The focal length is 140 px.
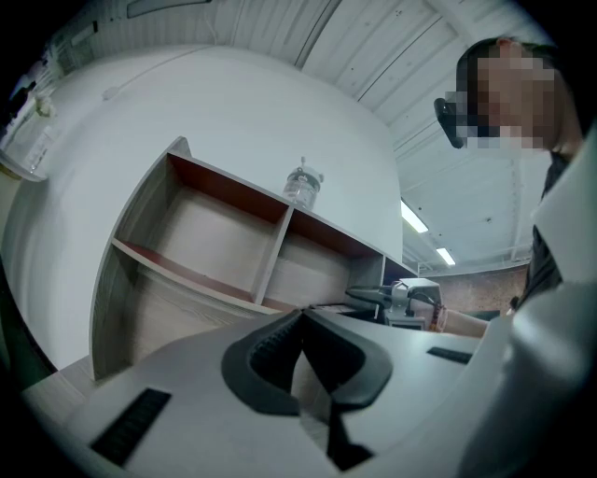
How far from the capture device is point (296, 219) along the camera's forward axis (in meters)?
0.336

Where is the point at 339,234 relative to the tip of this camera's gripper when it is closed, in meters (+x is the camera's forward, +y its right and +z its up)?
(0.239, 0.093, 0.068)

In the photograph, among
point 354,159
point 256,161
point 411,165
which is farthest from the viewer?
point 411,165

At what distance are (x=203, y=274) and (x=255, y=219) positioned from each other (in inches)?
7.69

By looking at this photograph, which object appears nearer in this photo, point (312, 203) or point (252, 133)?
point (312, 203)

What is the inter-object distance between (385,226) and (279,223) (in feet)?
1.846

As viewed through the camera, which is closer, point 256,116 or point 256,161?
point 256,161

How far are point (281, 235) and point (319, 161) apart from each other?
1.432 feet

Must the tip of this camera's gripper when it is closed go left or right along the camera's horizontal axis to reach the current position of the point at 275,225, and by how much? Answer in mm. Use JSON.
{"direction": "left", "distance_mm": 73}

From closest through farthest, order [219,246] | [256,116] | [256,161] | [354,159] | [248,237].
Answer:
[219,246], [248,237], [256,161], [256,116], [354,159]

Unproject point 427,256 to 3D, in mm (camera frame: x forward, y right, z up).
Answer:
(3292, 3782, -463)

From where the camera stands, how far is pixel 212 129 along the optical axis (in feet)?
1.258

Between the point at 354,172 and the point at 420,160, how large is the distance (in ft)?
5.307

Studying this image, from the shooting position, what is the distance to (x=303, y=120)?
573mm

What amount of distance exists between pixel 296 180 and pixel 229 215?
199 millimetres

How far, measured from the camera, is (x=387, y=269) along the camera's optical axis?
47.3cm

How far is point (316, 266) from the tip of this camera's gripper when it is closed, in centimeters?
32.7

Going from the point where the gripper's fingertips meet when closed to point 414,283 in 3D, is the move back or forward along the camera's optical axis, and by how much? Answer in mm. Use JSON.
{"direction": "forward", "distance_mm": 114}

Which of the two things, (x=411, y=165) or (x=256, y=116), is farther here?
(x=411, y=165)

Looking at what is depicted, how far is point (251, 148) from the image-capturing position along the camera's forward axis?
429 mm

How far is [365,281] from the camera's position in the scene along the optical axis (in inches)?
15.88

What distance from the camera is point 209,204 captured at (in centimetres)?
33.4

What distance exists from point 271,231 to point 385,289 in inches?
12.39

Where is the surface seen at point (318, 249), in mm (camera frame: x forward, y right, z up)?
(447, 61, -29)

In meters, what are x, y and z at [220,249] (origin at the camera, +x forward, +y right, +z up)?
(0.327, -0.199, -0.023)

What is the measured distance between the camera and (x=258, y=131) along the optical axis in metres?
0.458

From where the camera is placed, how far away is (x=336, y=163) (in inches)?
22.82
